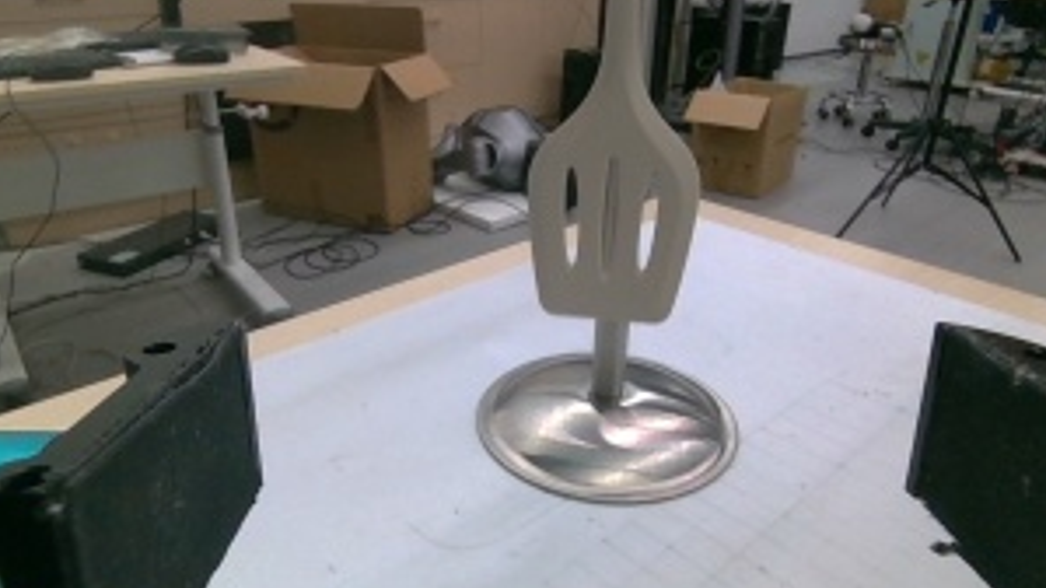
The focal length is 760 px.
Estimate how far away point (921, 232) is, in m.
2.623
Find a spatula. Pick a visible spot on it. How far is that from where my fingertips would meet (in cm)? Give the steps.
Where the fingertips would meet: at (572, 368), depth: about 11.4 cm
Spatula: at (613, 152), depth: about 36.4 cm
Ahead = object depth - fingertip depth = 36.4 - 11.4 = 25.0 cm
Right of the fingertips: about 4.1 cm
Down from the fingertips: about -8.7 cm
Total distance = sqrt(ahead^2 + right^2 + down^2) = sqrt(25.0^2 + 4.1^2 + (-8.7)^2) = 26.8 cm
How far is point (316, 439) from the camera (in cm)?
42.3
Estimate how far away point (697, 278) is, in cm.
62.9
